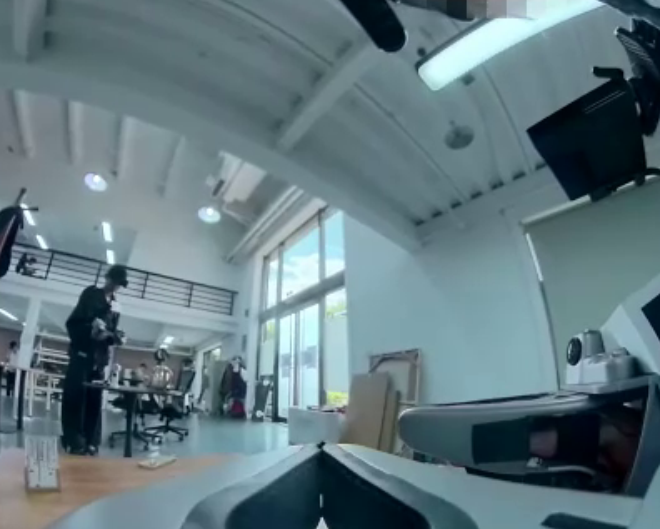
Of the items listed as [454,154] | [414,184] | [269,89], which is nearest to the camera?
[269,89]

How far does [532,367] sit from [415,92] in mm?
2353

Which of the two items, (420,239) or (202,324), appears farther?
(202,324)

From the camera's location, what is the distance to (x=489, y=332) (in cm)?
212.8

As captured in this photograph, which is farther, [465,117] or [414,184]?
[414,184]

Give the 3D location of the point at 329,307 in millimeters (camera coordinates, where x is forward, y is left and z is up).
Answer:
(4262, 10, -736)

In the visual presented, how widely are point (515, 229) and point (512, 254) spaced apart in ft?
0.879

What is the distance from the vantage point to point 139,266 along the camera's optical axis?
15.830 ft

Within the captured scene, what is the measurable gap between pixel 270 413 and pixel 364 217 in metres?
3.995

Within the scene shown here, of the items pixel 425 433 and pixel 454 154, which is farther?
pixel 454 154

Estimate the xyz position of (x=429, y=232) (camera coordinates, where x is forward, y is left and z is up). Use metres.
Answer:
(2.934, -1.161, 0.395)

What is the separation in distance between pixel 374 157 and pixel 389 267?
58.95 inches

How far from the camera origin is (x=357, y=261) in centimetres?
371.6

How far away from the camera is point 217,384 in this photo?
470.1 centimetres

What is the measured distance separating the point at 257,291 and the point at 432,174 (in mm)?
4453

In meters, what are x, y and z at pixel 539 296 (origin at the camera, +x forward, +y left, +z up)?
(1.942, -1.903, -0.202)

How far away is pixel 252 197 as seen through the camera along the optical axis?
542.9cm

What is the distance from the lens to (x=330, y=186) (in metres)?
2.138

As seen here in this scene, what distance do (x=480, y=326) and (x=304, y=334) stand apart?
10.061 feet

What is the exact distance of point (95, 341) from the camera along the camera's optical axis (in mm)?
1439

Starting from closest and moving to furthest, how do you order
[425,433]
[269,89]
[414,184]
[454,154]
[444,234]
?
[425,433], [269,89], [454,154], [414,184], [444,234]

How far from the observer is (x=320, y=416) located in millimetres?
2594

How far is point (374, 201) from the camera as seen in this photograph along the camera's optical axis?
2518mm
